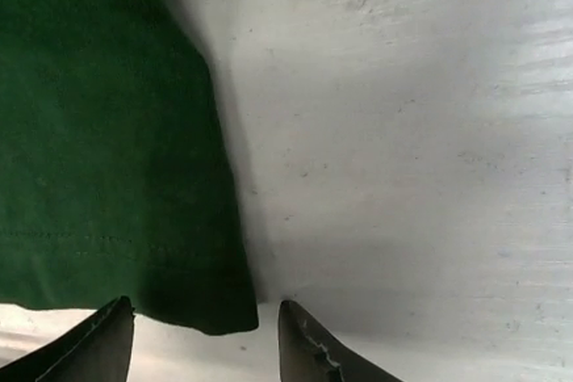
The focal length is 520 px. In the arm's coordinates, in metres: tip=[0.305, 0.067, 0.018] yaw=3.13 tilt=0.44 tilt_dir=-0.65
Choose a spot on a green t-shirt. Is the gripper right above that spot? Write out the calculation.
Green t-shirt: at (13, 141)
Where the gripper would land: (204, 311)
Offset right in the picture ≈ -0.054 m
Offset up in the picture ≈ 0.045 m
Picture right, in the arm's axes = (cos(yaw), sin(yaw)) = (cos(3.13), sin(3.13)) = (-1.000, 0.012)
Picture up, in the arm's axes = (-sin(yaw), cos(yaw)) = (-0.012, -1.000)
Move = offset right × picture right + offset up × picture up = -0.054 × (-1.000, 0.012) + 0.045 × (-0.012, -1.000) = (0.053, -0.046) m
Goal = tip + move = (0.305, 0.067) + (0.053, -0.046) = (0.358, 0.021) m
Distance to move = √(0.053² + (-0.046)²) = 0.070 m
Lined up (within 0.02 m)? 0.070 ≥ 0.02, so no
